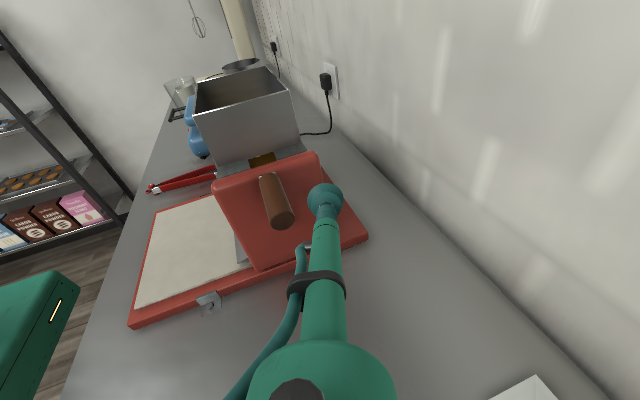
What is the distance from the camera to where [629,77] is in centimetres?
17.4

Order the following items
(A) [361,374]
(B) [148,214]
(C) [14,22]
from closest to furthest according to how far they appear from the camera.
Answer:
(A) [361,374] < (B) [148,214] < (C) [14,22]

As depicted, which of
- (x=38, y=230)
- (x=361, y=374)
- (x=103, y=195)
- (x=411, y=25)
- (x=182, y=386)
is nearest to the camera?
(x=361, y=374)

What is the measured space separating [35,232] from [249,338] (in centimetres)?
206.8

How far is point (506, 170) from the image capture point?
287 mm

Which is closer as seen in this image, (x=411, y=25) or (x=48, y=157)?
(x=411, y=25)

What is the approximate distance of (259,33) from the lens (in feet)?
5.455

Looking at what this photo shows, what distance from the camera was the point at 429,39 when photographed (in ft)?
1.082

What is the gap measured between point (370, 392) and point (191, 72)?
200.8cm

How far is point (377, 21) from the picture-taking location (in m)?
0.422

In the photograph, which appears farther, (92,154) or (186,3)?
(92,154)

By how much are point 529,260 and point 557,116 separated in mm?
165

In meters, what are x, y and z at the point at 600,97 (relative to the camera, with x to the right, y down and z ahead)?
(0.209, -0.076, 0.191)

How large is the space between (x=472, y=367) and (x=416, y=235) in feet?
0.660

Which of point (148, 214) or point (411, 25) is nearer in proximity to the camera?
point (411, 25)

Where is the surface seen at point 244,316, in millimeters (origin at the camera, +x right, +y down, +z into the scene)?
(-113, 174, 385)

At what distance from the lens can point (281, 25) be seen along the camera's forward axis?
3.438ft

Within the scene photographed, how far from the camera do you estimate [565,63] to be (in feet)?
0.671

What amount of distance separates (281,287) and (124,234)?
0.415 m

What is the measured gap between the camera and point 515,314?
1.080 feet

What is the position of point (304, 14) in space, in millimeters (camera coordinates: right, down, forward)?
(-45, -536, 744)

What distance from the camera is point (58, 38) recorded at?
138.1 cm

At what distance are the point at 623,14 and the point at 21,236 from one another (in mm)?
2510
